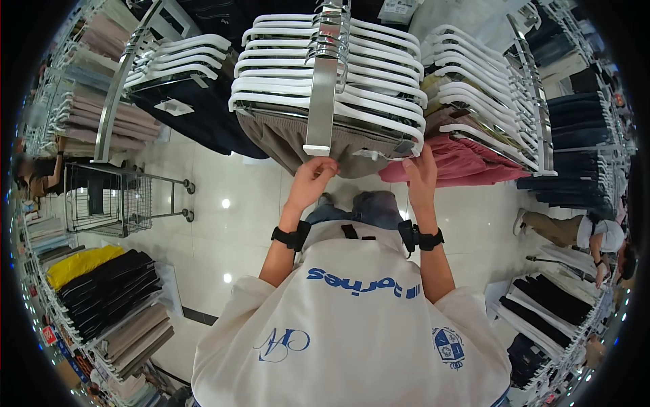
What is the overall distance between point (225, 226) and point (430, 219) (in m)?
1.54

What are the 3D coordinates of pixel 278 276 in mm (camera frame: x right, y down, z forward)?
(-96, 147, 392)

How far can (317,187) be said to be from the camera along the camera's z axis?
41.5 cm

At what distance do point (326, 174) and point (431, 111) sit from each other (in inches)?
11.19

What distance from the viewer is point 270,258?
403 mm

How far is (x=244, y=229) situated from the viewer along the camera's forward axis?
1.54m

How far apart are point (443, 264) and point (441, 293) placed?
0.06m

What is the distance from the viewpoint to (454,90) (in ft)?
1.03

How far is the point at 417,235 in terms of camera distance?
1.322 feet

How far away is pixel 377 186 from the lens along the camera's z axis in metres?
1.47

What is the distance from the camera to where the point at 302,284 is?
296mm

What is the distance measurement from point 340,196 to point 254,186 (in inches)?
24.22

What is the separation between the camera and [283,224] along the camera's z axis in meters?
0.41

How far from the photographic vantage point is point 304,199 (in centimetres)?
41.4

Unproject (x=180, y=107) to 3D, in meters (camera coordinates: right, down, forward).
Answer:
(-0.398, -0.258, 0.421)

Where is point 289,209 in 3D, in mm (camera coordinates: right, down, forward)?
(-75, 14, 418)
